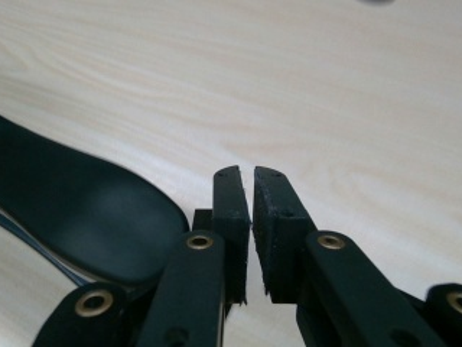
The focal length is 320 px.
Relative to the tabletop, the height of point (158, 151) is 0.0cm.
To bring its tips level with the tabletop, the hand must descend 8.7cm.
